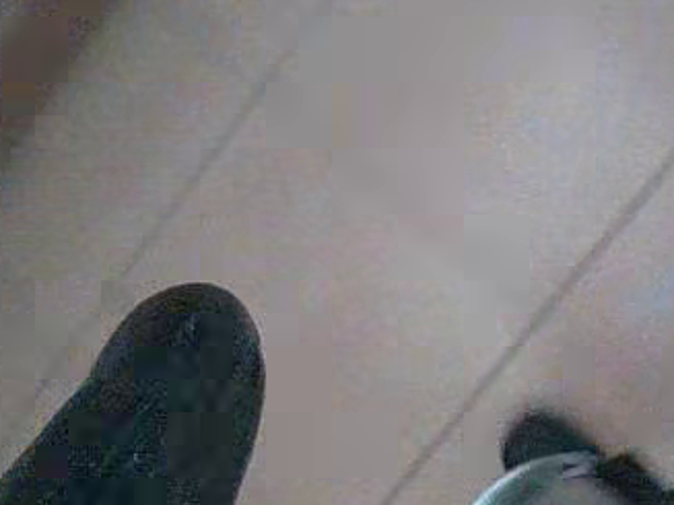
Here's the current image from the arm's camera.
The spot at (x=646, y=75) appears at a camera distance of 59.2 cm.
Of the spot at (x=114, y=493) and the spot at (x=330, y=143), the one farther from the camera is the spot at (x=330, y=143).
Straight-line distance, the spot at (x=229, y=188) to the spot at (x=114, y=493): 61.2 cm.
Along the camera's viewing axis, the spot at (x=557, y=1) is 61.1 cm out.
The depth of the spot at (x=658, y=9) is 59.1 cm.
The estimated depth of the spot at (x=613, y=376) from the camera is 59.2 cm.
